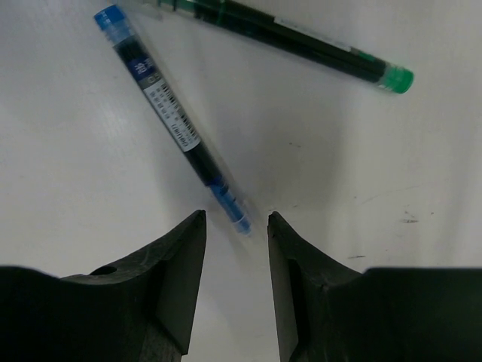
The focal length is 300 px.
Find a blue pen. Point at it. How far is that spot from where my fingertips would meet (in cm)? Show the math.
Where the fingertips would meet: at (235, 217), depth ≈ 14.9 cm
Blue pen: at (113, 22), depth ≈ 10.3 cm
Forward = object depth - fingertip depth = 10.3 - 14.9 = -4.6 cm
Right of the fingertips ≈ -4.1 cm
Down from the fingertips ≈ -7.4 cm
Straight-line distance = √(forward² + right² + down²) = √((-4.6)² + (-4.1)² + (-7.4)²) = 9.6 cm
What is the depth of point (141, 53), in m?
0.109
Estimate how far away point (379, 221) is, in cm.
16.4
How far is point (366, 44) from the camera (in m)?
0.114
